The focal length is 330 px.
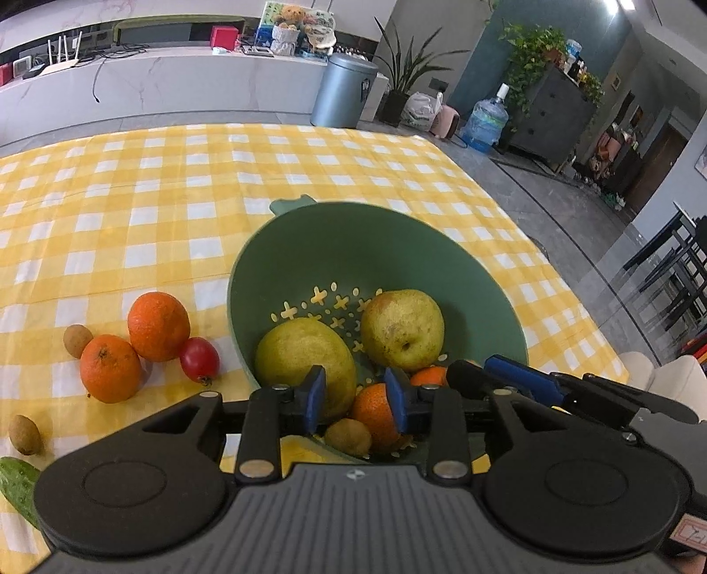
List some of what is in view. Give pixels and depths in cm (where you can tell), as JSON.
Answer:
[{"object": "red cherry tomato", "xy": [200, 360], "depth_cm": 19.1}, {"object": "small brown fruit", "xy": [348, 436]}, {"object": "cucumber", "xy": [18, 486]}, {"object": "green strainer bowl", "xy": [398, 247], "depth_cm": 27.4}]

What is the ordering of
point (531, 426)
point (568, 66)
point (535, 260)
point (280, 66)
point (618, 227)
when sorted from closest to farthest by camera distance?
1. point (531, 426)
2. point (535, 260)
3. point (280, 66)
4. point (568, 66)
5. point (618, 227)

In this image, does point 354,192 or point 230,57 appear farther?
point 230,57

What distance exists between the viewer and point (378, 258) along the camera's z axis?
28.0cm

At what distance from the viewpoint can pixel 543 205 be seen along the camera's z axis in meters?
2.023

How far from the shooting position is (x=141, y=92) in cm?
107.7

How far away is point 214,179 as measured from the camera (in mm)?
346

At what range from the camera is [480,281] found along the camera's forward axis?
253mm

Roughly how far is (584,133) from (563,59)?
1485mm

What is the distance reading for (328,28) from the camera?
138.7 centimetres

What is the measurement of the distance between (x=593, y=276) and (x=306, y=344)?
2066 mm

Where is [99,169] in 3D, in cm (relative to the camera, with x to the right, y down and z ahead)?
(-32.0, -15.8, 29.7)

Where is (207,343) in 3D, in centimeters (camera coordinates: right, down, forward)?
(-9.7, 3.2, 20.1)

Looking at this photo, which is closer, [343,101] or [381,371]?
[381,371]

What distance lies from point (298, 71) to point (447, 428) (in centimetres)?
177.3

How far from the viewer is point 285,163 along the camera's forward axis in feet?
1.363

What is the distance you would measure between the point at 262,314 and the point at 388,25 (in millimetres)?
2157

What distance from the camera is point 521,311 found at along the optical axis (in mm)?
373
